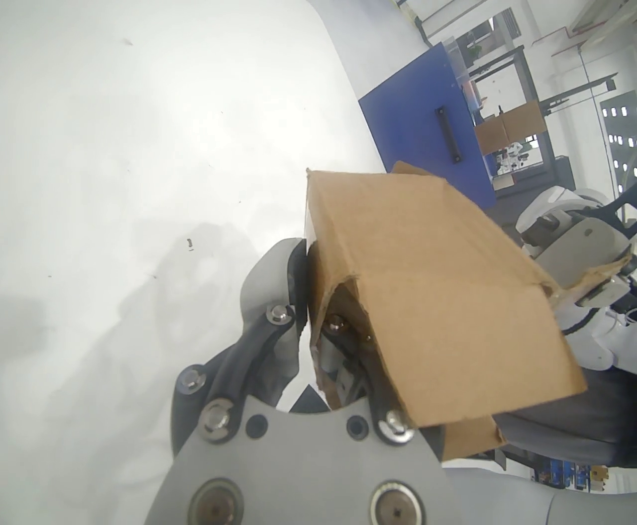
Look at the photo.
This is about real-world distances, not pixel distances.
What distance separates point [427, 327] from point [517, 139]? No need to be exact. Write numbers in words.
thirty-one inches

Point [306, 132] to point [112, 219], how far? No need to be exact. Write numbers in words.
twelve inches

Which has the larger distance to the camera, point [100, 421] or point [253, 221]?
point [253, 221]

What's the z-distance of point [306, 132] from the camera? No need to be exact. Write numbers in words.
fifteen inches

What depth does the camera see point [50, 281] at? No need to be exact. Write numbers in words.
six inches

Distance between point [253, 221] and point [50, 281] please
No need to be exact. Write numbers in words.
seven inches

